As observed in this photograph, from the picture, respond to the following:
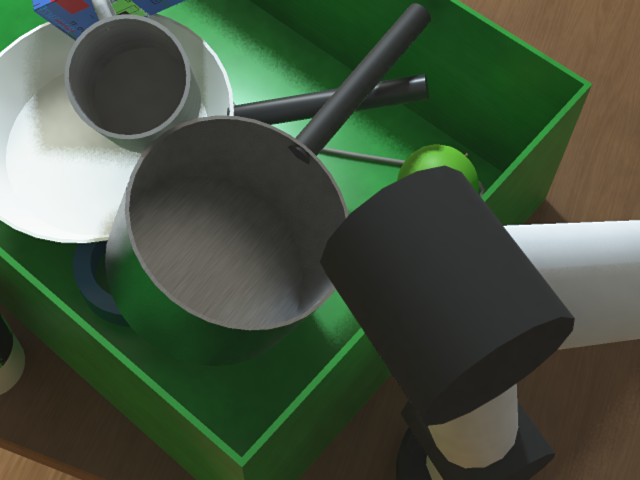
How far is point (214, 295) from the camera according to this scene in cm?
78.9

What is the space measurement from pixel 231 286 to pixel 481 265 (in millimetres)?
425

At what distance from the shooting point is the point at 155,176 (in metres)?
0.789

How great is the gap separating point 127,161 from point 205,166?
0.111 metres

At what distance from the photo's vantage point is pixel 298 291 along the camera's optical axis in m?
0.817

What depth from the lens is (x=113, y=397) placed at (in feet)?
2.591

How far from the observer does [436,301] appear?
0.391 m

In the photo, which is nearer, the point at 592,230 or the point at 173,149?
the point at 592,230

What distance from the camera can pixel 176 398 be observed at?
0.820 m

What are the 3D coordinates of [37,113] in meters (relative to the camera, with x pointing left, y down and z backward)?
(0.260, -0.116, -0.919)

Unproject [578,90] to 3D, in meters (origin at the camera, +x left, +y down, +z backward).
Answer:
(-0.203, -0.117, -0.784)

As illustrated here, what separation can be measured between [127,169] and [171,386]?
0.656 feet

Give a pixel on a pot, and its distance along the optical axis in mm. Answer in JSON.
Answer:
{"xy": [236, 224], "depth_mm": 822}

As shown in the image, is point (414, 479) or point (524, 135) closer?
point (414, 479)

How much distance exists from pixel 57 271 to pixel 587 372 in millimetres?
464

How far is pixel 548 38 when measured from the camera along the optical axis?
40.06 inches

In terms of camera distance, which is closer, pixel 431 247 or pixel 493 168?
pixel 431 247

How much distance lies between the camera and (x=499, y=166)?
931 millimetres
